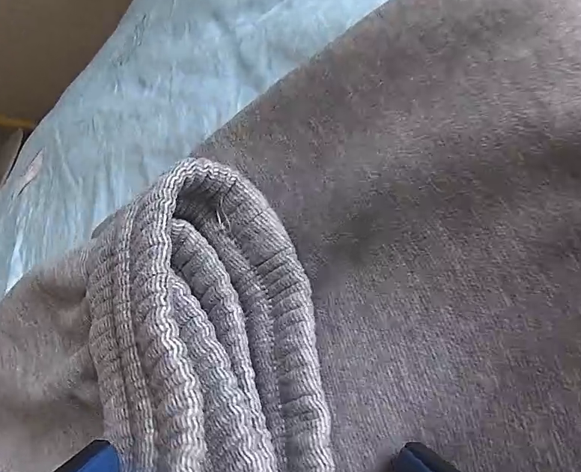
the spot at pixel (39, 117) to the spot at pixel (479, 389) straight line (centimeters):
214.1
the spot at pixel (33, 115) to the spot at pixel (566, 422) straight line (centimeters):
217.0
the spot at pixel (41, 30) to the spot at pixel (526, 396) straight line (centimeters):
200.1
